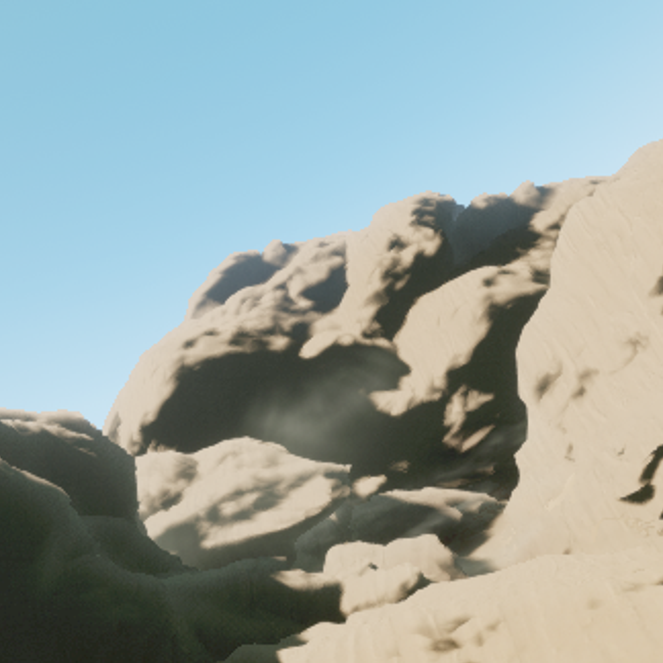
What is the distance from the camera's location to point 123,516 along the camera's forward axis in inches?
2342

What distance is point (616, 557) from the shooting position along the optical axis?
3599cm

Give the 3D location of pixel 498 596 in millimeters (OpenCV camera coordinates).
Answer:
(8029, 12722, 30079)

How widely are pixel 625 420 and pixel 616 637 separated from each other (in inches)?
1902

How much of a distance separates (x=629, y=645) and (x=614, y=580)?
3.31m

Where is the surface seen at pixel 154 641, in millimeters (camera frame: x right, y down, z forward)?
(-9537, 17057, 35546)

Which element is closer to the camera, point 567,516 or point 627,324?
point 567,516

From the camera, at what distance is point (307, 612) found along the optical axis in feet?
161

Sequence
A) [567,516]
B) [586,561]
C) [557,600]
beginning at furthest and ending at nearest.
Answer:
[567,516] > [586,561] > [557,600]

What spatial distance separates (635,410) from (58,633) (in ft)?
179

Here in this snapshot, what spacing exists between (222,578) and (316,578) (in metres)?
7.37

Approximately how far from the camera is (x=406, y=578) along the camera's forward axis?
158 ft

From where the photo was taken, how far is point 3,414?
2687 inches

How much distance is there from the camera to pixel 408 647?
1033 inches

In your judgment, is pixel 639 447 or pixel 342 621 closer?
pixel 342 621

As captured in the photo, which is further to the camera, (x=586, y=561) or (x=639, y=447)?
(x=639, y=447)

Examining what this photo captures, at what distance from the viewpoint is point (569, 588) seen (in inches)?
994

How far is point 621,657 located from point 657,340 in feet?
168

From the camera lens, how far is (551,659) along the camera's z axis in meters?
23.2

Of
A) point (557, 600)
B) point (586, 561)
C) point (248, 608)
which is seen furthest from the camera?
point (248, 608)

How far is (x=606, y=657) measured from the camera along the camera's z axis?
2158 cm

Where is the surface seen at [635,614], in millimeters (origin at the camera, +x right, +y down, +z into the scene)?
(11011, 10281, 22398)

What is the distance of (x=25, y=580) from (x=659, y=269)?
6052 centimetres
